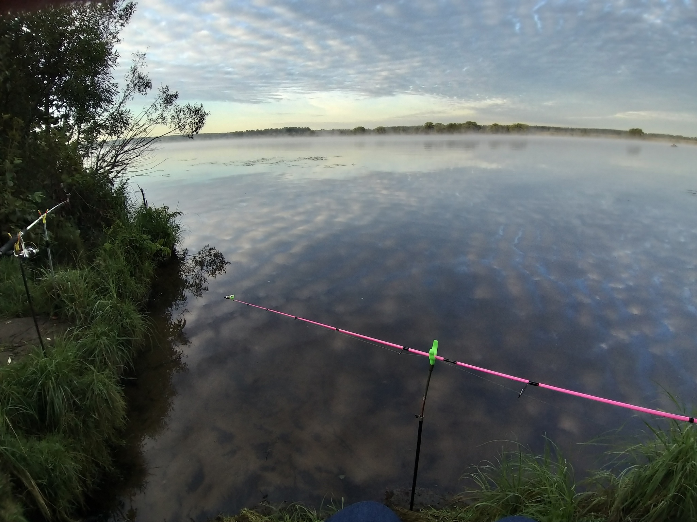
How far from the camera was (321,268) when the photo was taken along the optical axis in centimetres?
1045

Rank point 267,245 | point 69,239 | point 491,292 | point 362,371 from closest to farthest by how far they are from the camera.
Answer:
point 362,371 → point 69,239 → point 491,292 → point 267,245

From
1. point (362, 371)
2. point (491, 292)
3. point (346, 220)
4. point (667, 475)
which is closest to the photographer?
point (667, 475)

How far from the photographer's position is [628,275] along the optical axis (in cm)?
991

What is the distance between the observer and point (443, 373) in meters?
6.16

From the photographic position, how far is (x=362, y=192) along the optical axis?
20.7m

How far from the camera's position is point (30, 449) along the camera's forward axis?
333 centimetres

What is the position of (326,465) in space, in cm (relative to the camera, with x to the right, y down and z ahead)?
(-27, 247, 442)

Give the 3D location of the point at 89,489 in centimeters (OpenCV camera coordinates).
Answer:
(-274, 242, 387)

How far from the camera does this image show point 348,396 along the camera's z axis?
558 cm

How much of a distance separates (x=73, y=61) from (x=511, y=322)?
40.4 feet

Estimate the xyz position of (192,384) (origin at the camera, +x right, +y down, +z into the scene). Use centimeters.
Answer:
(-249, 197, 585)

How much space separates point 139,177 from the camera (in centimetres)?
3347

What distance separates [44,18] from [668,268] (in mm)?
17209

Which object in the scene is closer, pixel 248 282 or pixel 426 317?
pixel 426 317

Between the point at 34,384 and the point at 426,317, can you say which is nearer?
the point at 34,384

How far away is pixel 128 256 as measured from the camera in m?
8.42

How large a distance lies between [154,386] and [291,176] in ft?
80.0

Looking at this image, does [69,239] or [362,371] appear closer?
[362,371]

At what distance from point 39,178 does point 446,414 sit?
9048 millimetres

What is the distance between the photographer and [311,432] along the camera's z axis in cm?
489

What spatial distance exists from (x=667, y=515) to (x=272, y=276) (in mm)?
8673

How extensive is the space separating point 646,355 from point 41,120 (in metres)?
14.0
